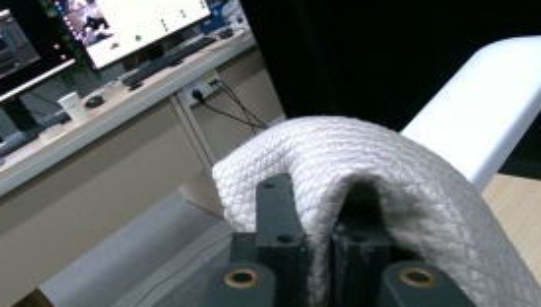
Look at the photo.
> Compare the soft cloth located at (402, 187) with the spot at (18, 282): which one is closer to the camera?
A: the soft cloth located at (402, 187) B: the spot at (18, 282)
A: the soft cloth located at (402, 187)
> What is the distance between the camera and the spot at (54, 14)?
A: 3.6m B: 1.8m C: 0.5m D: 0.9m
B: 1.8m
> Along the viewing direction, how far away is the spot at (77, 38)?
A: 10.6m B: 5.9m C: 1.9m D: 3.3m
C: 1.9m
